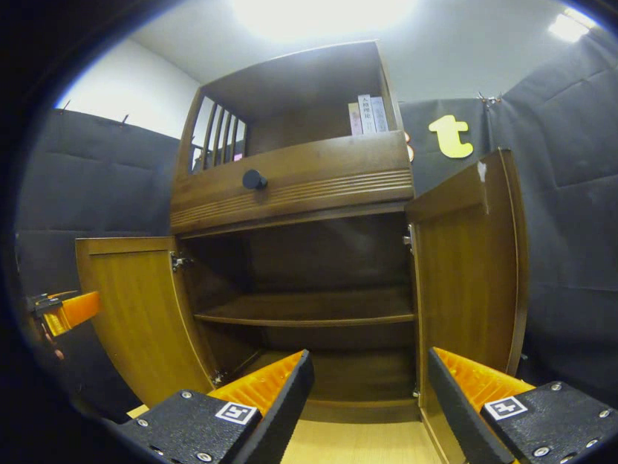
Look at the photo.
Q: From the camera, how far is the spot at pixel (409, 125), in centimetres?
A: 97.5cm
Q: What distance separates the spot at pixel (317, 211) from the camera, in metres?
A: 0.403m
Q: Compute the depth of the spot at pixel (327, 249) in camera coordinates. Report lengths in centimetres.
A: 71.4cm
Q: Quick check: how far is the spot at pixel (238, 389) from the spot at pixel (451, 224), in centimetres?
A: 22.1cm
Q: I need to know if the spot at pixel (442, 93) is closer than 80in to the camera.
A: yes
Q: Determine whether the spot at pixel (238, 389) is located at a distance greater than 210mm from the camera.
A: no
